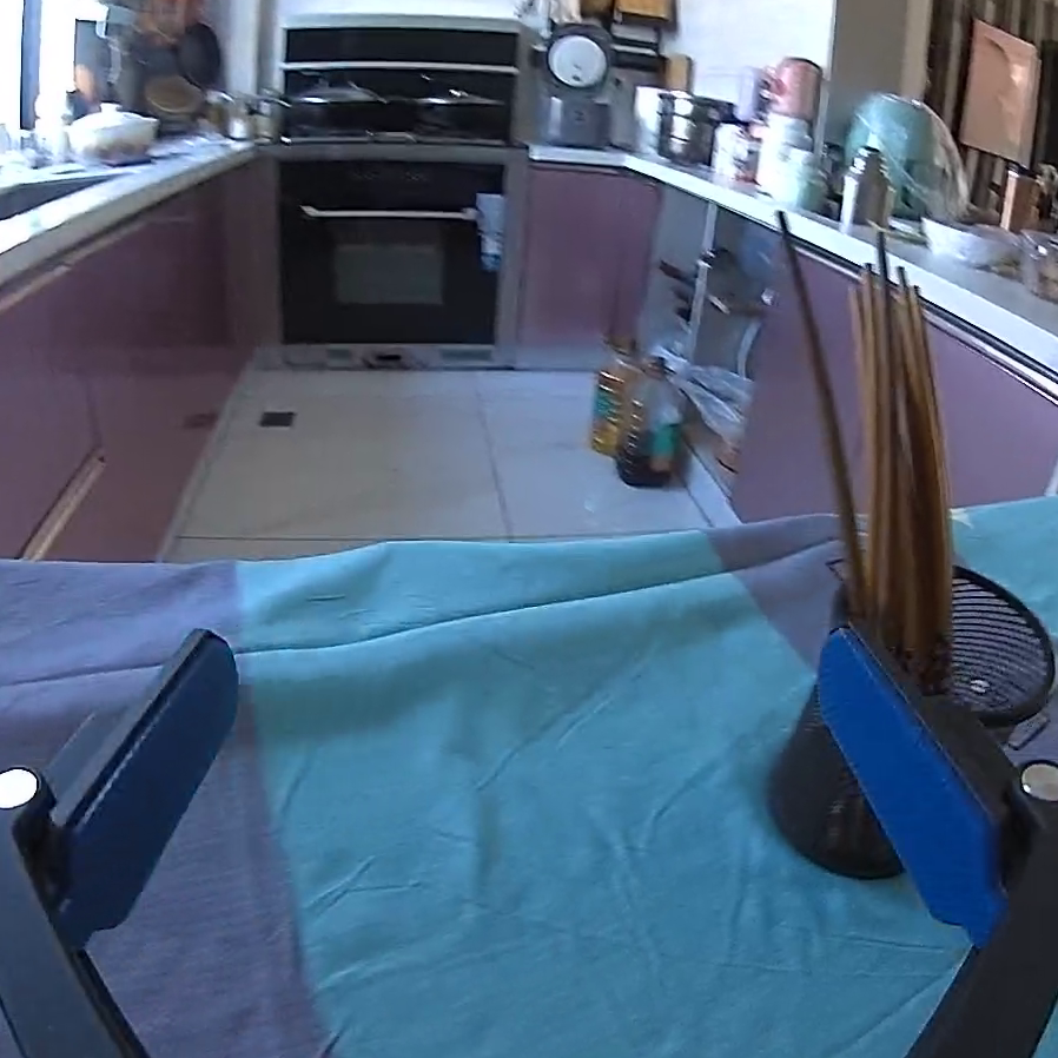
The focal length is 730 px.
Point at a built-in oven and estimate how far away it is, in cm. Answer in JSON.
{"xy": [390, 249], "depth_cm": 235.4}
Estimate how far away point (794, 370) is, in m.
1.360
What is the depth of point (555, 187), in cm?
232.4
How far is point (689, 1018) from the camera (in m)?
0.168
